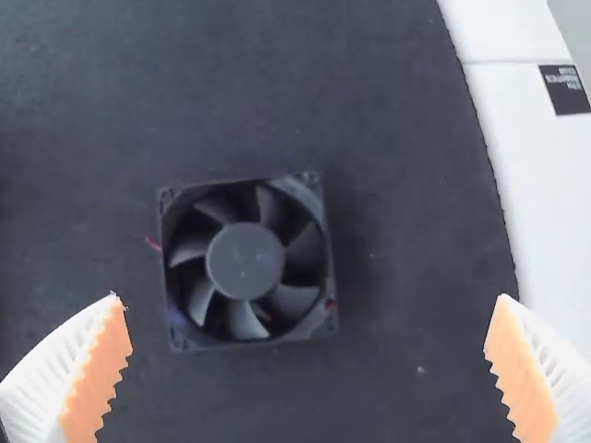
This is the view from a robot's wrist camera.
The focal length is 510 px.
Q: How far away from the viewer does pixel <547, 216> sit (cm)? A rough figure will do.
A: 34 cm
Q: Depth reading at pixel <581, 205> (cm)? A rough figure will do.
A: 34 cm
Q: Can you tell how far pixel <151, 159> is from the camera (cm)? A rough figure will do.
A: 31 cm
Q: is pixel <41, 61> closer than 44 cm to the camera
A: Yes
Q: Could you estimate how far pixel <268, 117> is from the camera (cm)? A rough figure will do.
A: 32 cm
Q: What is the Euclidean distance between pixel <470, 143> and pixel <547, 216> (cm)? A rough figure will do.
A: 8 cm
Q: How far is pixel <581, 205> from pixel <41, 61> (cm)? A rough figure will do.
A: 43 cm
